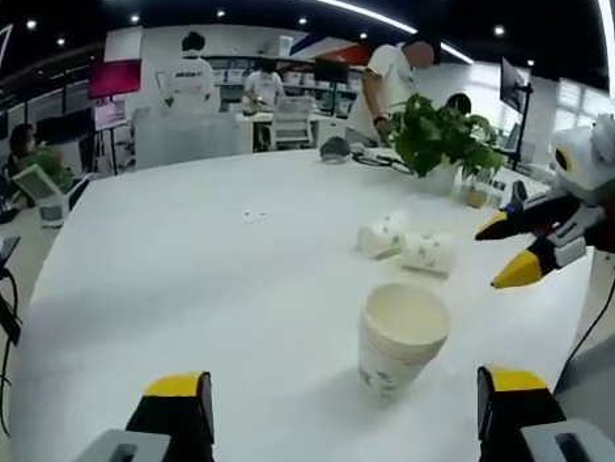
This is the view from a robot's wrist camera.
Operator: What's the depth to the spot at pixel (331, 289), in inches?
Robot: Approximately 15.2 inches.
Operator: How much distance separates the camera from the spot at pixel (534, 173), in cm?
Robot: Approximately 264.9 centimeters.
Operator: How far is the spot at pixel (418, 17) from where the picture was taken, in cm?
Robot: Approximately 362.3 centimeters.
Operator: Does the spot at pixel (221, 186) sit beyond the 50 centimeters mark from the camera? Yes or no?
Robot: Yes.
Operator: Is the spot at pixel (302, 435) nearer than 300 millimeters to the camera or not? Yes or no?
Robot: Yes.
